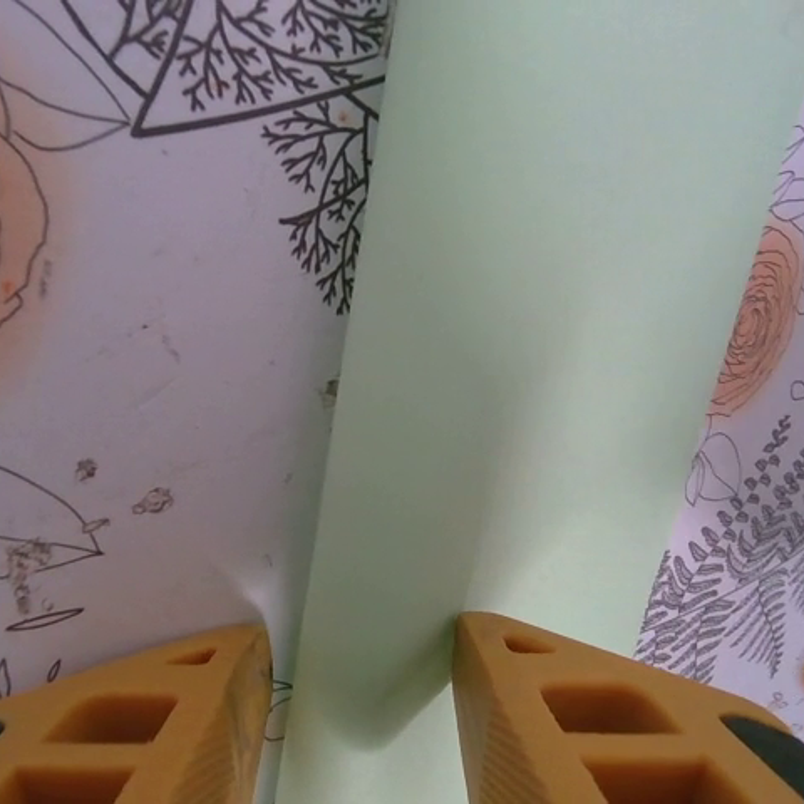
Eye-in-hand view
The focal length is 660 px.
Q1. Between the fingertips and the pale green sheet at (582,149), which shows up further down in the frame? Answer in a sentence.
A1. The fingertips are further down in the frame.

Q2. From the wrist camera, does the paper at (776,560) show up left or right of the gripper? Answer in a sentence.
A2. With respect to the fingers, the paper at (776,560) is located on the right.

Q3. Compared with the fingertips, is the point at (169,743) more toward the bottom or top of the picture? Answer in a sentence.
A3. The point at (169,743) is nearer the bottom of the picture than the fingertips.

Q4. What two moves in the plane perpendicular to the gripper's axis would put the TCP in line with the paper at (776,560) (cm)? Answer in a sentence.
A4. To line the gripper up with the paper at (776,560) in its own frame, it should move 12 centimeters right and 4 centimeters down.

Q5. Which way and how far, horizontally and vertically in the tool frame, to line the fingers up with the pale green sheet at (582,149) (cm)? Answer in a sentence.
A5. The in-plane displacement from the gripper axis to the pale green sheet at (582,149) amounts to 3 centimeters right and 6 centimeters up.

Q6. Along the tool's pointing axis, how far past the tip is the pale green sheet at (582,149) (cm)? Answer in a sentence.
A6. Counting only the direction the gripper points, the pale green sheet at (582,149) is ahead of the jaw tips by 3 centimeters.

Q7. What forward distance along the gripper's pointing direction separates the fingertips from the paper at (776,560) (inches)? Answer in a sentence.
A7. For the fingertips to be even with the paper at (776,560), the arm must advance 3 inches.

